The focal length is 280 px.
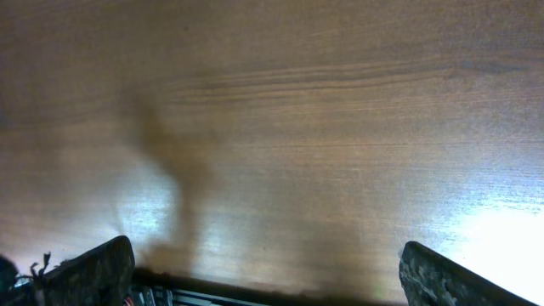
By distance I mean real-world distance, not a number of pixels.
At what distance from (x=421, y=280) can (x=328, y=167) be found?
11.44 inches

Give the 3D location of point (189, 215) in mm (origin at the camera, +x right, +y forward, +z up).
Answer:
(-139, 476, -109)

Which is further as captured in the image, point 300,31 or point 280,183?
point 280,183

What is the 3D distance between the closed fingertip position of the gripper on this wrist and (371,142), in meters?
0.284

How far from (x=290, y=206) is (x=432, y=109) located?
0.725ft

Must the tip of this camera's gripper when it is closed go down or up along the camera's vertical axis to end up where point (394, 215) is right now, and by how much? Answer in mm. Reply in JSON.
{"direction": "down", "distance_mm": 46}

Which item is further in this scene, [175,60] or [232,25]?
[175,60]

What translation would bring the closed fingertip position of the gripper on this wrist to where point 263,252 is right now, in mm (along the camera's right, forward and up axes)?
(-9, 344, -124)

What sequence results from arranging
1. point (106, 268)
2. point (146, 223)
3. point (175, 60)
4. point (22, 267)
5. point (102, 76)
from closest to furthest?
point (106, 268)
point (175, 60)
point (102, 76)
point (146, 223)
point (22, 267)

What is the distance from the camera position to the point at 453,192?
0.324 m

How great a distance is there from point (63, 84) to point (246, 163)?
15.39 inches

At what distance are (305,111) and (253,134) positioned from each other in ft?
0.272

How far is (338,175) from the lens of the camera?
36.8 centimetres

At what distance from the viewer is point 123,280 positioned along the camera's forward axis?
8.9 cm

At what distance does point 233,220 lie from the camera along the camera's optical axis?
44.6 cm

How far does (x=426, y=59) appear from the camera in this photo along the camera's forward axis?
303mm

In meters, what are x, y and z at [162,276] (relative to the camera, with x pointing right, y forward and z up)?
(-0.209, 0.537, -0.243)

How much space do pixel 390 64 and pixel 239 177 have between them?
0.255 meters

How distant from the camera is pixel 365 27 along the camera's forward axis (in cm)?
31.6

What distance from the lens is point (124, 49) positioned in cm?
44.3

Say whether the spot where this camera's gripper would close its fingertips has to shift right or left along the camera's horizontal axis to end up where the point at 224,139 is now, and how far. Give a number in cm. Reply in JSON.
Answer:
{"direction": "left", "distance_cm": 6.7}

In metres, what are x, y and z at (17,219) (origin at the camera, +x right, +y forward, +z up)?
(-0.622, 0.674, -0.166)

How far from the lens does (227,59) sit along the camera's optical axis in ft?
1.263

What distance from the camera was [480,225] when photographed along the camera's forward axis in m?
0.322

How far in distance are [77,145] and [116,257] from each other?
0.560 m

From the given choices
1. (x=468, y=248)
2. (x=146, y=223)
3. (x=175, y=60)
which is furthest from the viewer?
(x=146, y=223)
